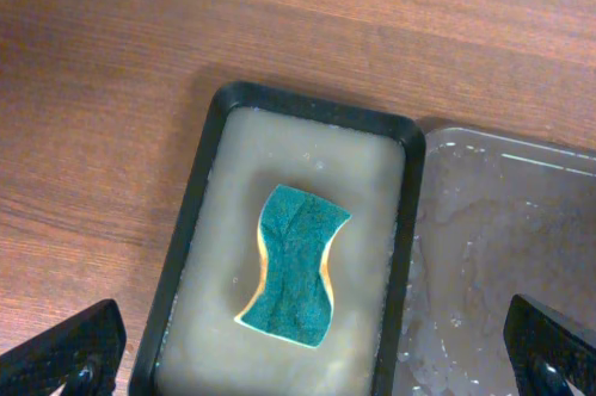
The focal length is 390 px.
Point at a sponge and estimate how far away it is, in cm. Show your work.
Location: (288, 310)
Endpoints: (279, 337), (313, 194)
Size in the image = sqrt((313 - 279)^2 + (337 - 194)^2) = 147 px
Physical size ≈ 10.9 cm
Depth = focal length * physical size / size in the image = 390 * 10.9 / 147 = 28.9 cm
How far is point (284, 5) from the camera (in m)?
0.41
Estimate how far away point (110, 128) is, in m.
0.36
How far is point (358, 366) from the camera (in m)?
0.32
